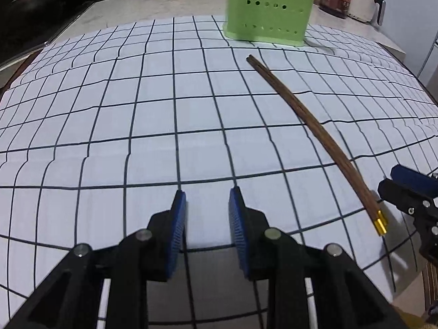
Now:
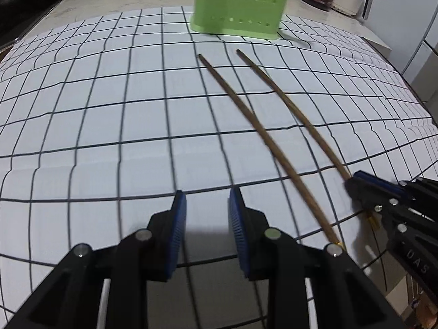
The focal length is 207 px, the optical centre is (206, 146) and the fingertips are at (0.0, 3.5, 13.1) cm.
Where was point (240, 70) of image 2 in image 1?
[276, 73]
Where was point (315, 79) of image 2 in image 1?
[341, 82]
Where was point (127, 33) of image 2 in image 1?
[165, 38]
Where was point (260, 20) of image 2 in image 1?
[288, 27]
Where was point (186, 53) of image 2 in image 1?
[224, 58]
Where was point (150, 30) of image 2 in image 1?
[188, 36]
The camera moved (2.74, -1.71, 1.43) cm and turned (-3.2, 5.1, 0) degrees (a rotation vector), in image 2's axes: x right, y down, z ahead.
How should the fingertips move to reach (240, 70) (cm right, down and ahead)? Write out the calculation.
Match in image 1: (276, 73)
Lens distortion: too large to triangulate
Estimated depth ≈ 22.5 cm
Right of the camera ≈ 3.9 cm
Down from the camera ≈ -8.7 cm
Offset = (right, down, depth) - fingertips = (3.9, -8.7, 22.5) - (0.0, 3.5, 13.1) = (3.9, -12.2, 9.4) cm
Between the fingers? no
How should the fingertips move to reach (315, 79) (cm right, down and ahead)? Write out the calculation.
Match in image 1: (341, 82)
Lens distortion: too large to triangulate
Estimated depth ≈ 23.8 cm
Right of the camera ≈ 14.4 cm
Down from the camera ≈ -8.8 cm
Offset = (right, down, depth) - fingertips = (14.4, -8.8, 23.8) - (0.0, 3.5, 13.1) = (14.4, -12.3, 10.7) cm
Between the fingers? no
